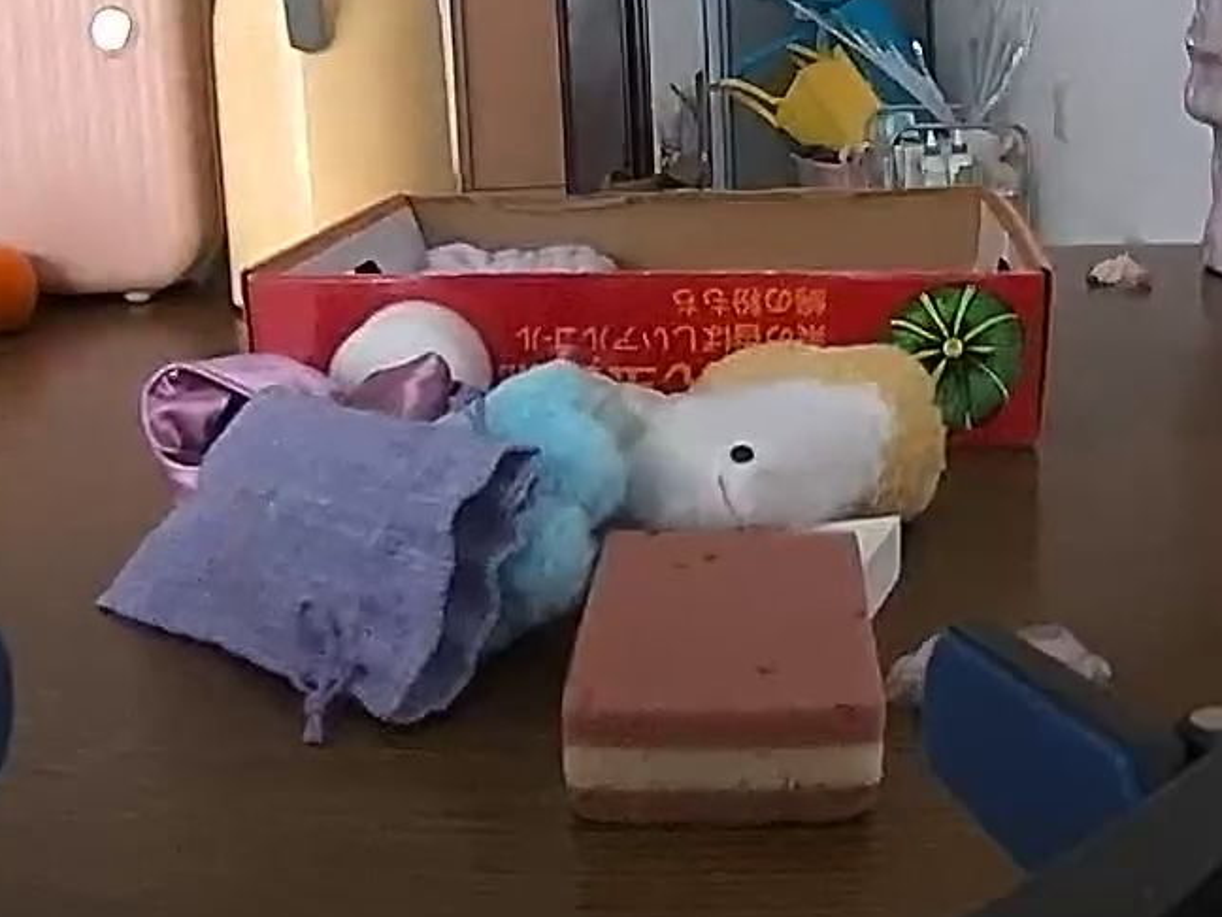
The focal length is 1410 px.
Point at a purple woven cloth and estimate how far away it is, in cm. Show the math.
Location: (338, 540)
Edge pixels: (265, 669), (422, 424)
Span in pixels = sqrt((422 - 265)**2 + (669 - 424)**2) = 291 px
Real span ~ 8.0 cm
Distance from the camera = focal length * real span / span in pixels = 1410 * 8.0 / 291 = 38.8 cm
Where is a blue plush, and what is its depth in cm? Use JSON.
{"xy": [559, 414], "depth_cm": 39.4}
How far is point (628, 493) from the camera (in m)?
0.41
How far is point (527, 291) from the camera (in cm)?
55.9
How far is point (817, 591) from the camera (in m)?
0.34
